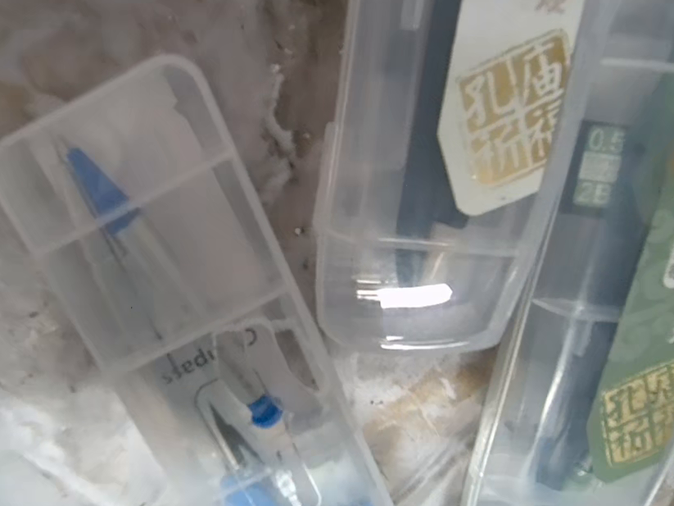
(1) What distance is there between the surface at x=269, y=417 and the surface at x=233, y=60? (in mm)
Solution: 77
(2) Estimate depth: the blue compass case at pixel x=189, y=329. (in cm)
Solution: 12.1
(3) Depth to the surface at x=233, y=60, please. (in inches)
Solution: 4.2
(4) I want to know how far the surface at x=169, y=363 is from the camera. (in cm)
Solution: 12.2
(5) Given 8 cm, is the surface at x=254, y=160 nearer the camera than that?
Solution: nope
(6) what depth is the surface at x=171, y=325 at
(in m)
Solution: 0.120
